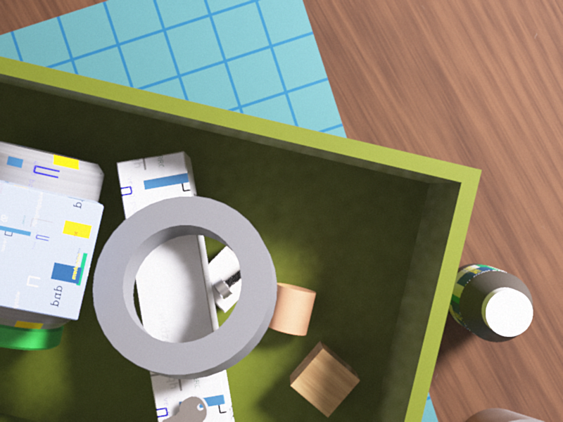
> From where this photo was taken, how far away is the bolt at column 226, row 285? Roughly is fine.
657 mm
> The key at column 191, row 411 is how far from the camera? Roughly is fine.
618 mm
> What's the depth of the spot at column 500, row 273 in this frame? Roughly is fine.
638 mm
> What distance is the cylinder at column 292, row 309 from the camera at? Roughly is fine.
674 mm
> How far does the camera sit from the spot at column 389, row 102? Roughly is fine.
707 mm
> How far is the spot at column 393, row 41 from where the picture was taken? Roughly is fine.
706 mm
